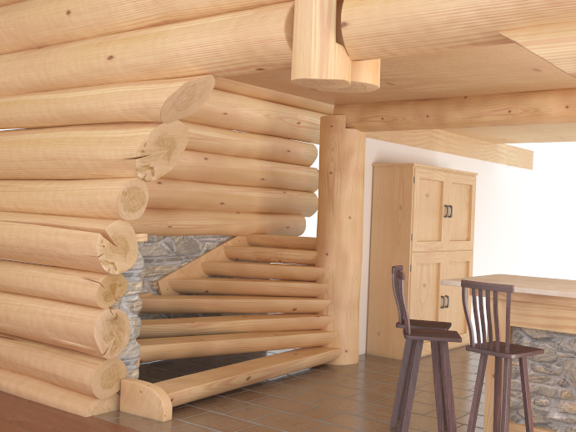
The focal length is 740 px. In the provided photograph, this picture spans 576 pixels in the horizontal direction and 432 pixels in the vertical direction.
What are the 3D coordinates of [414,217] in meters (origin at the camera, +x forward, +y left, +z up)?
(9.02, -1.55, -0.01)

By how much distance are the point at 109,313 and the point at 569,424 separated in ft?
12.1

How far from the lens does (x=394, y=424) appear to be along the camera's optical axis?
20.1 ft

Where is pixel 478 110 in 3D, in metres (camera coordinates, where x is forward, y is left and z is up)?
(7.61, -1.96, 1.09)

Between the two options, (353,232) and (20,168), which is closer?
(20,168)

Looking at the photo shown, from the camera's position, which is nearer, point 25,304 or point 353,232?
point 25,304

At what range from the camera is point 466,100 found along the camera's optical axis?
7724 mm

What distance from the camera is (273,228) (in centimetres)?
971

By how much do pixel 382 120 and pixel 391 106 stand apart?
7.6 inches

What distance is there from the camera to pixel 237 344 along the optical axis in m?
7.53

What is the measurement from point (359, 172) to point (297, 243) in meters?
1.19

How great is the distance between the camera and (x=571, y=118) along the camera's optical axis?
709 centimetres

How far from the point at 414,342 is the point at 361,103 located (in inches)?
140

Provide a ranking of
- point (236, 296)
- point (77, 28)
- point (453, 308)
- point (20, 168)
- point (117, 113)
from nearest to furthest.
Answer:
point (117, 113) < point (77, 28) < point (20, 168) < point (236, 296) < point (453, 308)

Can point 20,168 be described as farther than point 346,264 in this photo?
No

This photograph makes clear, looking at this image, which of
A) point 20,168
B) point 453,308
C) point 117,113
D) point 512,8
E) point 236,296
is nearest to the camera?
point 512,8

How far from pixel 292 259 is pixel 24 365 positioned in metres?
3.37

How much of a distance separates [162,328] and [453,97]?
3874mm

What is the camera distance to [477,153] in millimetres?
11781

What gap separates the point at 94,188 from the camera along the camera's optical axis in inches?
248

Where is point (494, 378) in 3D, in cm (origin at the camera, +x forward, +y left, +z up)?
(533, -149, -117)

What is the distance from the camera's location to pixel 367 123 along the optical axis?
8471 millimetres

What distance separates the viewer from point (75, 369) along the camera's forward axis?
20.5 feet
